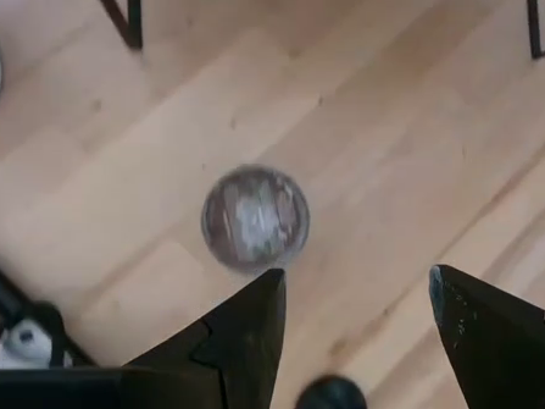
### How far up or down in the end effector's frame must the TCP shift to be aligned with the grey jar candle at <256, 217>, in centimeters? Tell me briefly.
The gripper should go 4.4 cm down.

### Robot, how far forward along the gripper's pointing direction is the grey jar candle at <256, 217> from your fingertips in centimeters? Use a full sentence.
Moving straight along its axis, the tool tip reaches the level of the grey jar candle at <256, 217> after 16.4 cm.

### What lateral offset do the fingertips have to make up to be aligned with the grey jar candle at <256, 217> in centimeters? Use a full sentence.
The left-right offset of the grey jar candle at <256, 217> with respect to the end effector is 5.5 cm left.

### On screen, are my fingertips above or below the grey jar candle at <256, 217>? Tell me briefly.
In the photo, the fingertips are below the grey jar candle at <256, 217>.

